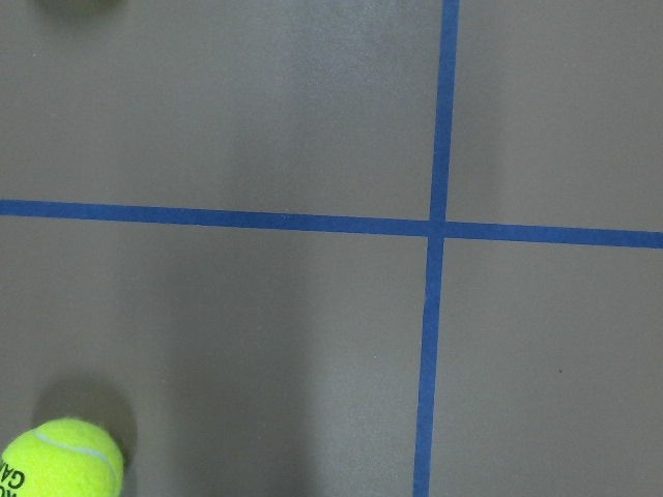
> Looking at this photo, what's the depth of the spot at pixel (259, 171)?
about 11.8 inches
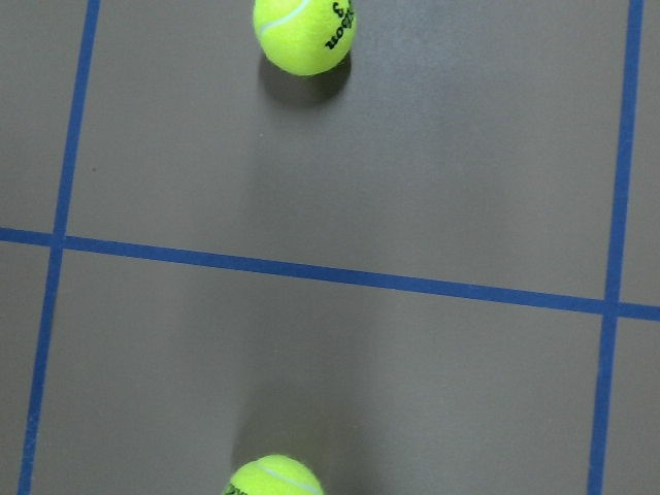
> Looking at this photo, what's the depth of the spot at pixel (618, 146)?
about 13.1 inches
